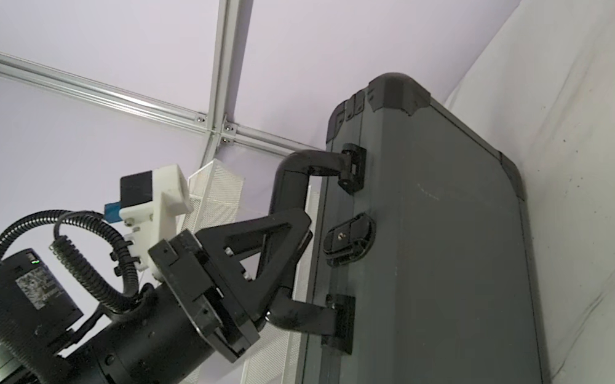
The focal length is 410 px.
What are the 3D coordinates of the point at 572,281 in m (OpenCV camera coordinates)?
(0.242, 0.076, 0.374)

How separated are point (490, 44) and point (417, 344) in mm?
490

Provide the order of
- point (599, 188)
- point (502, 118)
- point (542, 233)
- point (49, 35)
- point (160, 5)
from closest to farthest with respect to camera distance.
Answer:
1. point (599, 188)
2. point (542, 233)
3. point (502, 118)
4. point (160, 5)
5. point (49, 35)

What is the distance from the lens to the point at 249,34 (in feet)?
2.292

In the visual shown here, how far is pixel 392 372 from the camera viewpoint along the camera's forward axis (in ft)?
0.905

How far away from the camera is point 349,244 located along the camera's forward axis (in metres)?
0.331

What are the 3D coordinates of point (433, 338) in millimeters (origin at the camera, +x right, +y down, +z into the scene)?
(94, 102, 308)

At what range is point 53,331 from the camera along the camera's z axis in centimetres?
26.0

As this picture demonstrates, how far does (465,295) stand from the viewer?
34.6cm

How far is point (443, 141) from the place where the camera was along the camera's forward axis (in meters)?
0.406

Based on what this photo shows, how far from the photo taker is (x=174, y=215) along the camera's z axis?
0.347m

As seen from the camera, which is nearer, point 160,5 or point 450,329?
point 450,329

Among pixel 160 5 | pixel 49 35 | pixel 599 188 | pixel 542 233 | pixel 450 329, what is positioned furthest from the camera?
pixel 49 35

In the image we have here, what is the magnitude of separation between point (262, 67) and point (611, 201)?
1.874 feet

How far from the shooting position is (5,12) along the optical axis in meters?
0.743

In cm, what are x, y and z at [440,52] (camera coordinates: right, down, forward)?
(21.3, -20.9, 66.1)

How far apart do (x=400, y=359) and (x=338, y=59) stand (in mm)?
534

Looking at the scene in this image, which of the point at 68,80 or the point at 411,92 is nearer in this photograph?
the point at 411,92

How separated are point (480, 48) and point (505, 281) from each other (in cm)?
39.3

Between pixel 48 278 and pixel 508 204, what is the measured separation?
1.391 ft

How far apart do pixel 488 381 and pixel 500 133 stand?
32.1 centimetres

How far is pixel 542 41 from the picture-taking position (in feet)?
1.635
